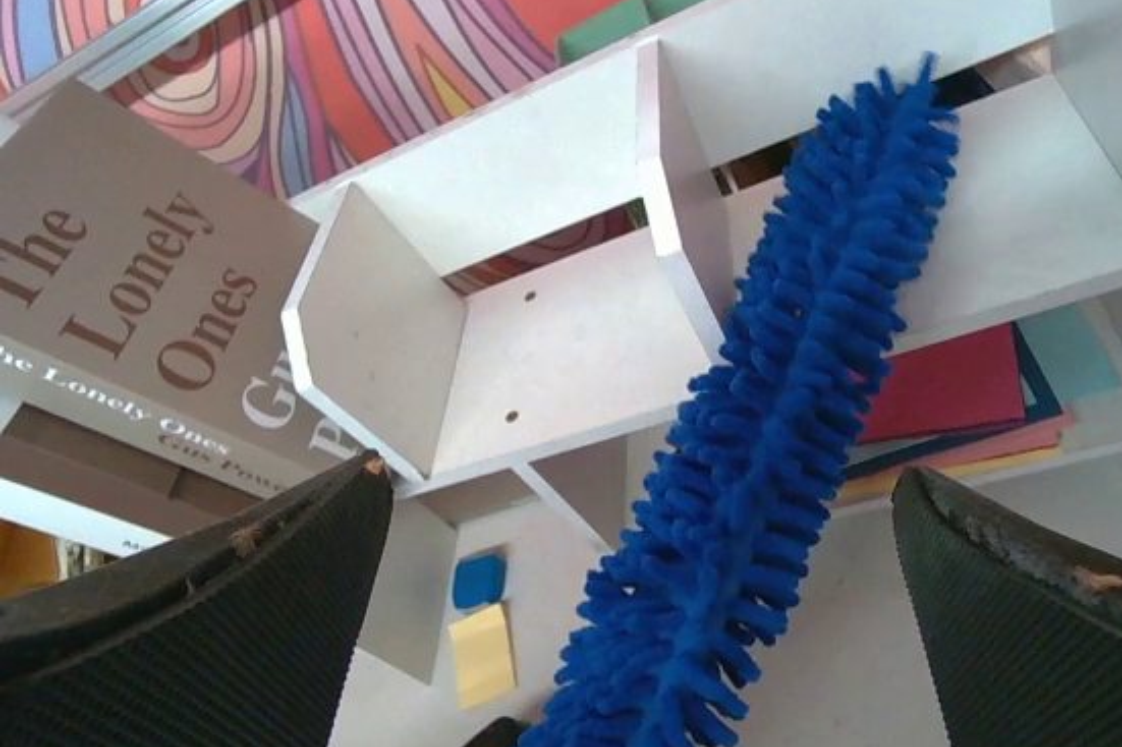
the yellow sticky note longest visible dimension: 7.2 centimetres.
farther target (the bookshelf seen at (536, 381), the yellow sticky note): The yellow sticky note.
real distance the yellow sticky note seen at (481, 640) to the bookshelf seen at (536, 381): 31.3 centimetres.
